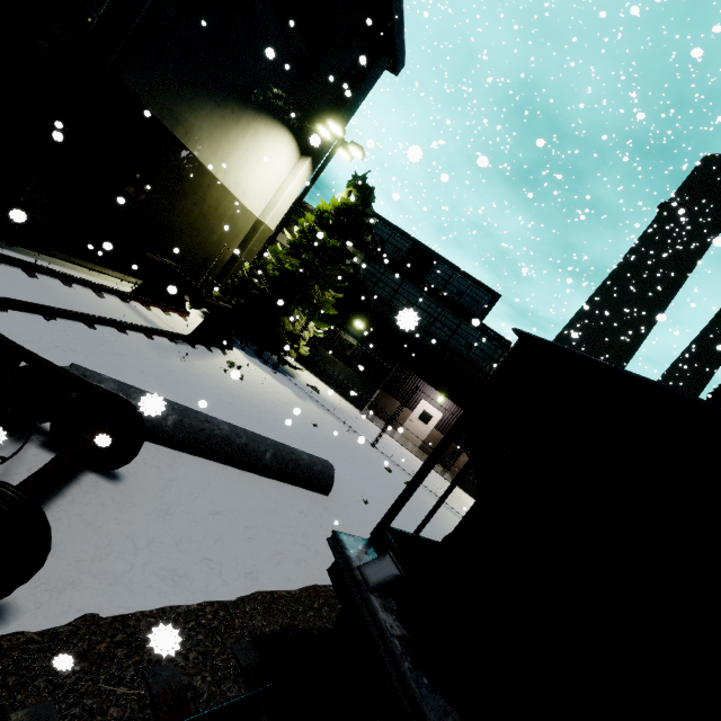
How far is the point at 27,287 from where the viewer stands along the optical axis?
24.8ft

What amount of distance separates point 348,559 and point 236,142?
50.1 ft

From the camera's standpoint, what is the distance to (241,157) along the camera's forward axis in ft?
47.5

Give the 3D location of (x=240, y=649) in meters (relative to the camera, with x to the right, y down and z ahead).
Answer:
(-1.22, 2.93, 3.65)

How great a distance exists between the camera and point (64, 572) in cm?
336

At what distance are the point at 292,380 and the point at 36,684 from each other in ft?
44.8

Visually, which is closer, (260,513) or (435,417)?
(260,513)

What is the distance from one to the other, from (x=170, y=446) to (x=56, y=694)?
3743mm

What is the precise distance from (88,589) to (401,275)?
18.6 metres

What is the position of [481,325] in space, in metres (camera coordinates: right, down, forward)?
(6.40, -1.88, 19.06)

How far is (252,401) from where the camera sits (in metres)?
10.5

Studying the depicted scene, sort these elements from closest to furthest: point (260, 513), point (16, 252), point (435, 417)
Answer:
point (260, 513) < point (16, 252) < point (435, 417)

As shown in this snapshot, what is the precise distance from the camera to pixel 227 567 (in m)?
4.63

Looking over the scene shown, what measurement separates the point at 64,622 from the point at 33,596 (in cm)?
35

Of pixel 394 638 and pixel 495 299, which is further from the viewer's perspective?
pixel 495 299

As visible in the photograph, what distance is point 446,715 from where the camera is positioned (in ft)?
8.38

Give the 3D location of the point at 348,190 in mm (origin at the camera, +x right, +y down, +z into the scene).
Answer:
(-570, -8164, 17359)

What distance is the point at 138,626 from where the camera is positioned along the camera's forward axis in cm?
333

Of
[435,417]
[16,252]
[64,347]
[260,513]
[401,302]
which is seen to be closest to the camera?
[260,513]

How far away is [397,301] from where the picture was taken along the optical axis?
20.1 metres

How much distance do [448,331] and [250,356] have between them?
10517 mm

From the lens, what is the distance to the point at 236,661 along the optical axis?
3525 millimetres

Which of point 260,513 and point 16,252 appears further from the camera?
point 16,252
